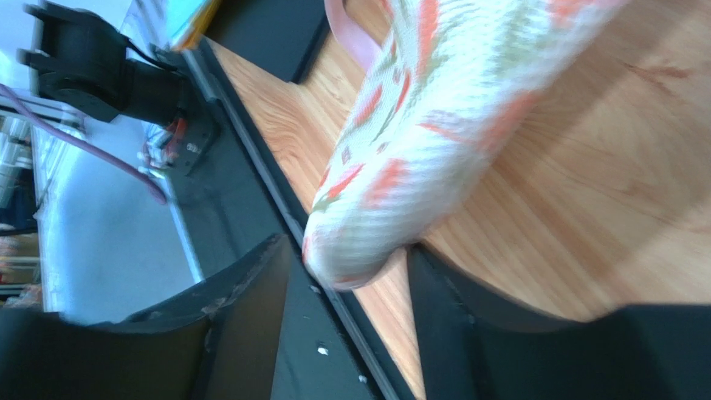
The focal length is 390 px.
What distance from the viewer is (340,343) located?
270 millimetres

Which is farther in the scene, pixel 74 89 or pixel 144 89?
pixel 144 89

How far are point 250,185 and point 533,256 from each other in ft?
0.821

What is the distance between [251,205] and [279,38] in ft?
0.503

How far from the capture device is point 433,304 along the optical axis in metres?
0.096

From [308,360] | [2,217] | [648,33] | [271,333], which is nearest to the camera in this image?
[271,333]

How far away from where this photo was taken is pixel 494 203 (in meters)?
0.216

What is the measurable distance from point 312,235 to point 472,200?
0.125 metres

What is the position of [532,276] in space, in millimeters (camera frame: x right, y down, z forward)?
(89, 39, 199)

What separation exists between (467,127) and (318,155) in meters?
0.208

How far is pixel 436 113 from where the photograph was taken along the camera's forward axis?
11.3cm

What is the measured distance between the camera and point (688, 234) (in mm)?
162

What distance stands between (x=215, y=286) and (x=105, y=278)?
567 mm

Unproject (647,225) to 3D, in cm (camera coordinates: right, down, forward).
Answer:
(12.7, 1.1, 17.1)

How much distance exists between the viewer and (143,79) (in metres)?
0.406

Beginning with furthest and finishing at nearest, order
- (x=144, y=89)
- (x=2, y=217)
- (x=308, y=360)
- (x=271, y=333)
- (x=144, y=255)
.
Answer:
(x=2, y=217)
(x=144, y=255)
(x=144, y=89)
(x=308, y=360)
(x=271, y=333)

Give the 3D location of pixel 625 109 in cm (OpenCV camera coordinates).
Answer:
(12.5, -4.2, 18.2)

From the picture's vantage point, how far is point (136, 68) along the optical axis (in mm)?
403

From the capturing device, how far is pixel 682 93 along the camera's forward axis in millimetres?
169

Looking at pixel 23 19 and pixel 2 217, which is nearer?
pixel 23 19

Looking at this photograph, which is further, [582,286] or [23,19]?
[23,19]

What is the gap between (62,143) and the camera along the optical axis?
2.717 feet

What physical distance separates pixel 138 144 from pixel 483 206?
49.9cm
